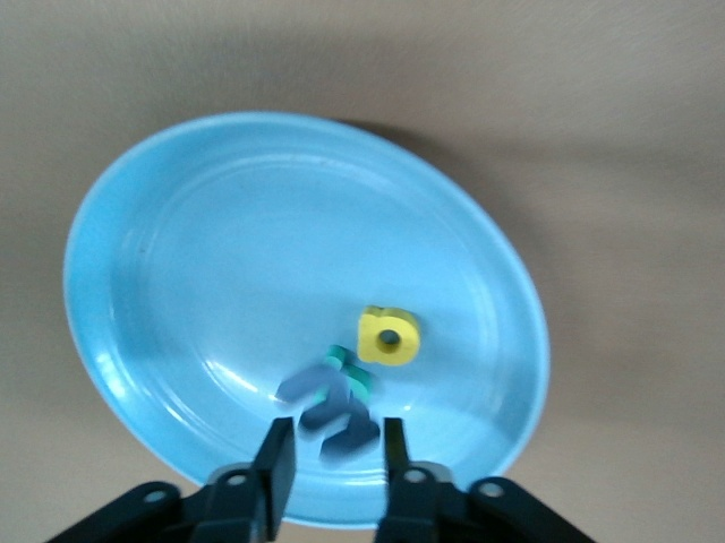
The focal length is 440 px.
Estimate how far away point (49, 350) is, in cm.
23.5
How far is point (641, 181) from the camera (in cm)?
14.8
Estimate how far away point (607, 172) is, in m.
0.15
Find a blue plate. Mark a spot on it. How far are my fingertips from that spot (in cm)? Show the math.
Where the fingertips would meet: at (338, 442), depth ≈ 16.4 cm
Blue plate: at (232, 248), depth ≈ 18.3 cm
Ahead = object depth - fingertip depth = 18.3 - 16.4 = 1.9 cm
Right of the fingertips ≈ -4.5 cm
Down from the fingertips ≈ -7.4 cm
Total distance = sqrt(ahead^2 + right^2 + down^2) = sqrt(1.9^2 + (-4.5)^2 + (-7.4)^2) = 8.9 cm
